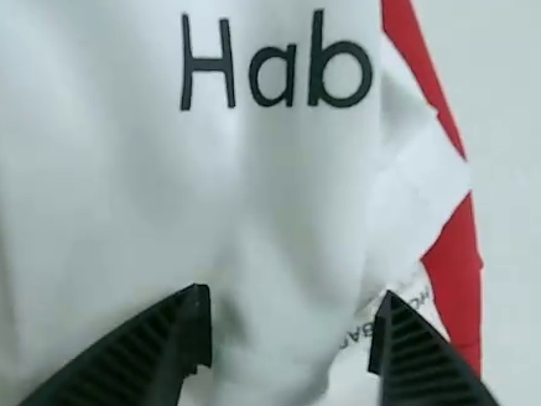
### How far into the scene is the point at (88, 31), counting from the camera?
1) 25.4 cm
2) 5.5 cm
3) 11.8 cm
3

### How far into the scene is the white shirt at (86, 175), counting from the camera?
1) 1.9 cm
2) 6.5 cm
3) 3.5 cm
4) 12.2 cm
4

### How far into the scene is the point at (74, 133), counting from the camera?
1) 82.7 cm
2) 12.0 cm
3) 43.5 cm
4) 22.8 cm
2

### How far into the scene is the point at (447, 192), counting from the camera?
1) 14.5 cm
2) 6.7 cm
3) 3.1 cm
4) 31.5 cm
1

